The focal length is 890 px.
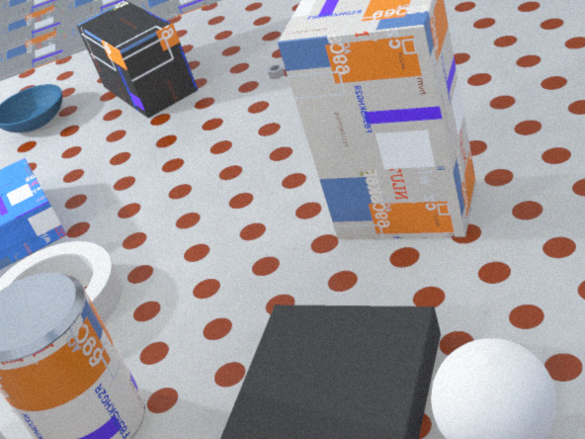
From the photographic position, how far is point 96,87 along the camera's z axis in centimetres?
102.0

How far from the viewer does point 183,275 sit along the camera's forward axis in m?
0.702

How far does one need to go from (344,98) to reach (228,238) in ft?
0.594

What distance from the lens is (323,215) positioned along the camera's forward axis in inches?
28.15

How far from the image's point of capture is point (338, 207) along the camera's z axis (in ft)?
2.175

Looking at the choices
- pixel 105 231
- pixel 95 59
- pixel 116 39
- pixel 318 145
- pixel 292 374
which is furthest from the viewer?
pixel 95 59

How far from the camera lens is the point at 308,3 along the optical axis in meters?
0.618

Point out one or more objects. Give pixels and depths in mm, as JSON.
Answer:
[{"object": "ball", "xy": [493, 398], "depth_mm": 455}, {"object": "box", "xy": [138, 57], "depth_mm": 892}, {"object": "bowl", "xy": [29, 108], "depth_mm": 1008}, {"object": "can", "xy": [58, 366], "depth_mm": 519}]

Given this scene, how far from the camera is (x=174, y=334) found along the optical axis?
2.133 feet

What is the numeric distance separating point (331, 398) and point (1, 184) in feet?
1.414

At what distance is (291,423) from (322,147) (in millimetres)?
204

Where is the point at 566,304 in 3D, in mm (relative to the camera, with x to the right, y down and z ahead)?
(176, 54, 572)

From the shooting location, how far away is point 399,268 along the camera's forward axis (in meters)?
0.641

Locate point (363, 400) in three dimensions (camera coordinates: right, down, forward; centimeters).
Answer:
(4.1, 10.6, 52.0)

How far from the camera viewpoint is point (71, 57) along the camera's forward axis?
1107 millimetres

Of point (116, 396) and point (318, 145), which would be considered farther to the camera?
point (318, 145)

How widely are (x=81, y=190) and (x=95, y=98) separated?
18.6 centimetres

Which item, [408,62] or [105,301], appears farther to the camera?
[105,301]
